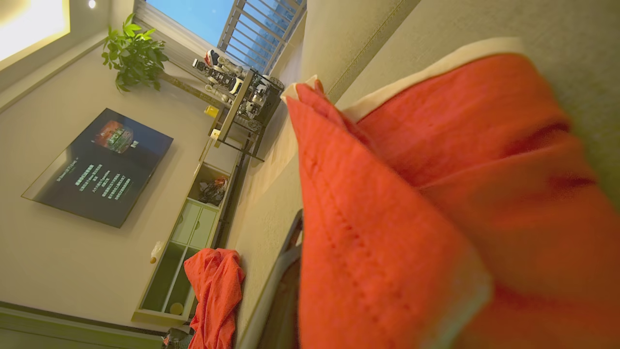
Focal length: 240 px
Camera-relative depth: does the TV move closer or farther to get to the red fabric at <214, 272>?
closer

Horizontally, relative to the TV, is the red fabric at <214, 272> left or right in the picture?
right

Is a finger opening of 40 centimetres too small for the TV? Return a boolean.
true

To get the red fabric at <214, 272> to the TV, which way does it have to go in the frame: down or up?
up

